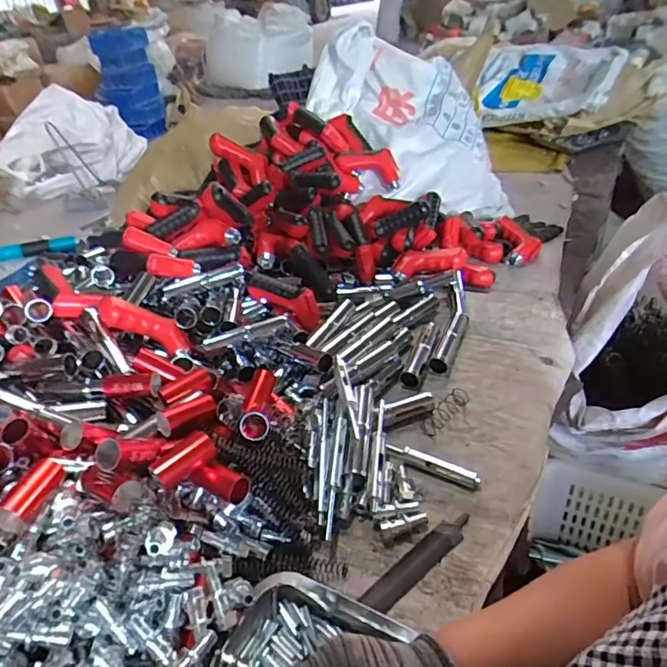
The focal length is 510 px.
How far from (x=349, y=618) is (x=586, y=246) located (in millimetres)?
878

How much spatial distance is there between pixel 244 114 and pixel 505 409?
0.974 m

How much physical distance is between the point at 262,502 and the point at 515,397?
359mm

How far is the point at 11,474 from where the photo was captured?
1.760 feet

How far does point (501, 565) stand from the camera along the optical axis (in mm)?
496

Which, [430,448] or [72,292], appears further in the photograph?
[72,292]

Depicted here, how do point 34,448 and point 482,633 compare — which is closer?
point 482,633

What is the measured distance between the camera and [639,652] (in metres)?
0.264

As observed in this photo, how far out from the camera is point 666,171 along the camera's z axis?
1.902m

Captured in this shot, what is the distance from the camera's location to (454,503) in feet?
1.861

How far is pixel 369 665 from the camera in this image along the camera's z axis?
35.1cm

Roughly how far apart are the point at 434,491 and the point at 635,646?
31.6 cm

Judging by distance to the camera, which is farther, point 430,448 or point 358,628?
point 430,448

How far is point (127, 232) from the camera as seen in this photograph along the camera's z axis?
0.810 m

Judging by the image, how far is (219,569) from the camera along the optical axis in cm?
48.9

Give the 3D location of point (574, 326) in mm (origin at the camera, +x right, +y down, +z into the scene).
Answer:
(410, -11, 871)

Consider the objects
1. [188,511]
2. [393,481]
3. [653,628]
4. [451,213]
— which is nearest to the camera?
[653,628]

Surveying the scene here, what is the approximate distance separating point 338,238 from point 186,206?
0.893 ft

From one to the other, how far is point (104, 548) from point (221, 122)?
1073mm

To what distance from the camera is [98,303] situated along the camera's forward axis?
0.746 metres

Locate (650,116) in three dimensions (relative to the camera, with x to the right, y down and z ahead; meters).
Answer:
(0.997, -0.684, 1.612)

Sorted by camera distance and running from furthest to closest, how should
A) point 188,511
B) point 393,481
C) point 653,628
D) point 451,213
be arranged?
1. point 451,213
2. point 393,481
3. point 188,511
4. point 653,628

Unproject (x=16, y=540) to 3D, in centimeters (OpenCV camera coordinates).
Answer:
(-27.8, 18.1, 44.9)
